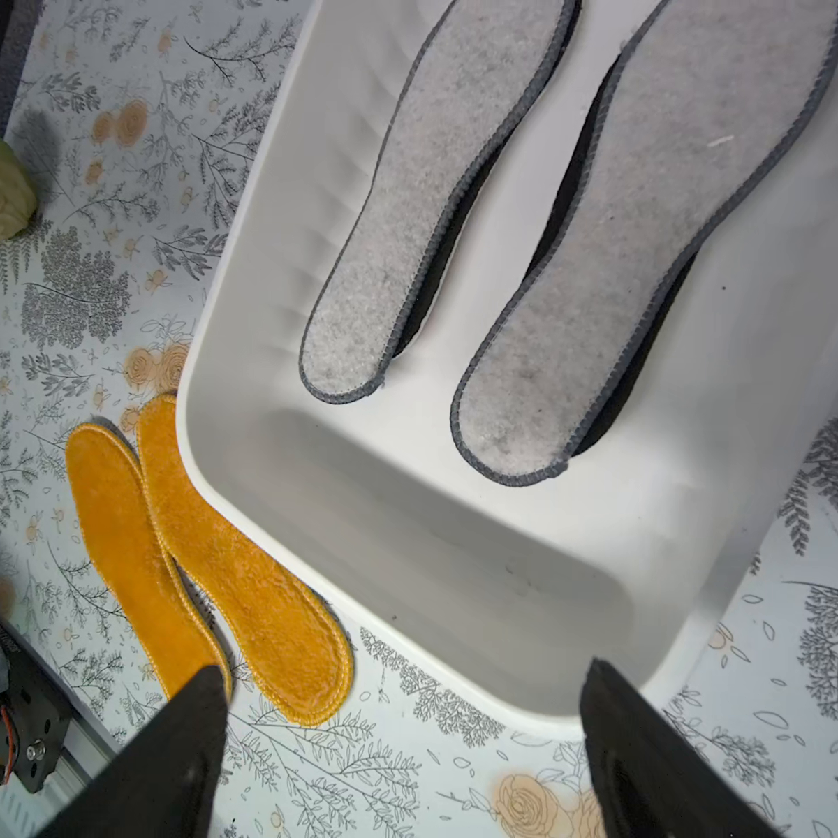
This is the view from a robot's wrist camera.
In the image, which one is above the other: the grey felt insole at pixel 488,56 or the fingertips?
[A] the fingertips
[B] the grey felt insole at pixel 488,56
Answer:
B
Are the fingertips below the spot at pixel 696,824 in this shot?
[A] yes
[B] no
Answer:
B
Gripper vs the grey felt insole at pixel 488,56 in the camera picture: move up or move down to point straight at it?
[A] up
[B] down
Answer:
A
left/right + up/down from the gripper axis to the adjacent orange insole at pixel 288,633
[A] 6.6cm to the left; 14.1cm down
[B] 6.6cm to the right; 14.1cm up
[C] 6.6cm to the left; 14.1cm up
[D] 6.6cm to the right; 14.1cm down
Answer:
A
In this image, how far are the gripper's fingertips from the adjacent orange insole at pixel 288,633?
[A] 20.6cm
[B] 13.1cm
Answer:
A
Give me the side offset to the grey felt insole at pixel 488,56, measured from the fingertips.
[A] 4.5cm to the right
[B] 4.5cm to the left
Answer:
A
